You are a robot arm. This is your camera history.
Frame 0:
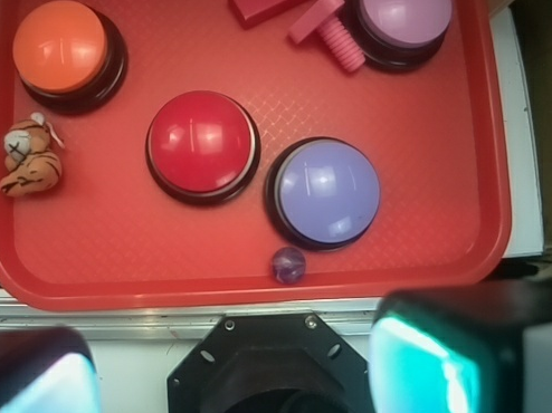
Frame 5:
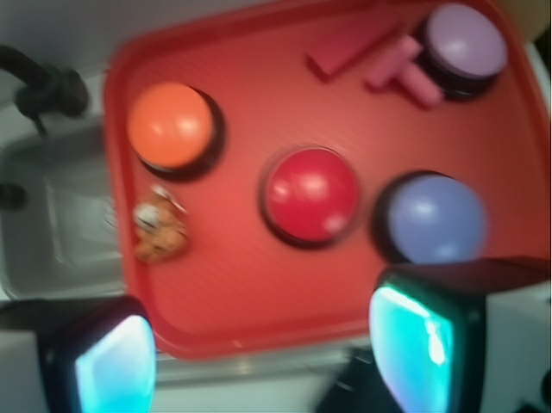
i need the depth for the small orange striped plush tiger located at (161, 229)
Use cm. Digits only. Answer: 23.0
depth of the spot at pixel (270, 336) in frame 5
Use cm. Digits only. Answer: 23.6
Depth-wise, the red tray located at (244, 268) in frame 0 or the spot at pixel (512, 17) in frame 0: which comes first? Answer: red tray located at (244, 268) in frame 0
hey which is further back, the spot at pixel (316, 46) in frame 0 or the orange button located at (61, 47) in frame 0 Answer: spot at pixel (316, 46) in frame 0
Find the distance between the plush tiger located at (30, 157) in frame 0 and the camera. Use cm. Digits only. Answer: 24.5
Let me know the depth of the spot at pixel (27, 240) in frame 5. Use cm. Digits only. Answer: 28.1
